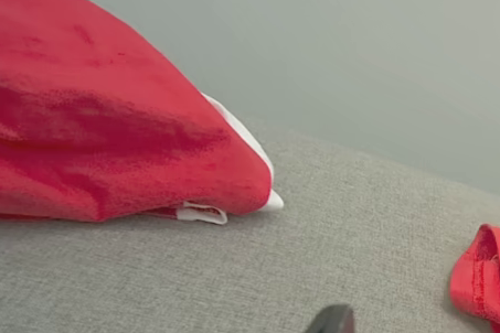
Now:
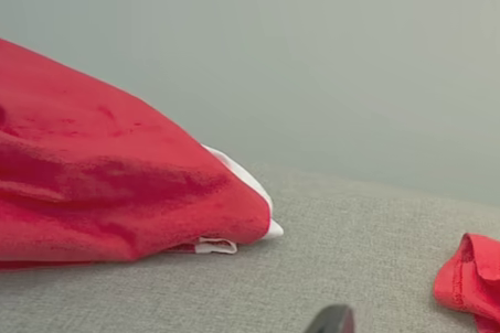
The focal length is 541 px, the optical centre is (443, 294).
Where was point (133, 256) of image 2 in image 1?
[100, 216]
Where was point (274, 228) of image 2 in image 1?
[273, 199]
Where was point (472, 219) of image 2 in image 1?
[488, 211]
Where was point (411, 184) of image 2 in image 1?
[409, 160]
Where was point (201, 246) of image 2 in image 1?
[184, 212]
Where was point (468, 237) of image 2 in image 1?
[488, 230]
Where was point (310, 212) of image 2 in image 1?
[312, 183]
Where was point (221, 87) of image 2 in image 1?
[214, 28]
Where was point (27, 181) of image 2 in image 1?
out of view
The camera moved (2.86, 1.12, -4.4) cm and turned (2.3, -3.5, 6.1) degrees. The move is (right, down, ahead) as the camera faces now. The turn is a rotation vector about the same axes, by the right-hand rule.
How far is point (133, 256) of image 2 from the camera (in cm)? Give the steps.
Same point in image 1: (100, 216)
Lens distortion: small
Without the rotation = (100, 216) rotated by (-2.3, 3.5, -6.1) degrees = (141, 274)
Parallax in y = 274 − 256 = 18 px
Pixels from centre = 274 − 294 = -20 px
Depth = (focal length × move down − pixels from centre × move ahead) ÷ parallax = (541 × 1.12 − (-20) × (-4.4)) ÷ 18 = (605.92 − 88) ÷ 18 = 517.92 ÷ 18 = 28.8 cm
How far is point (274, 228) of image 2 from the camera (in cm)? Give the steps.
Same point in image 1: (273, 199)
Lens distortion: small
Without the rotation = (273, 199) rotated by (-2.3, 3.5, -6.1) degrees = (302, 239)
Parallax in x = 302 − 274 = 28 px
Pixels from centre = 302 − 443 = -141 px
Depth = (focal length × move right − pixels from centre × move ahead) ÷ parallax = (541 × 2.86 − (-141) × (-4.4)) ÷ 28 = (1547.26 − 620.4) ÷ 28 = 926.86 ÷ 28 = 33.1 cm
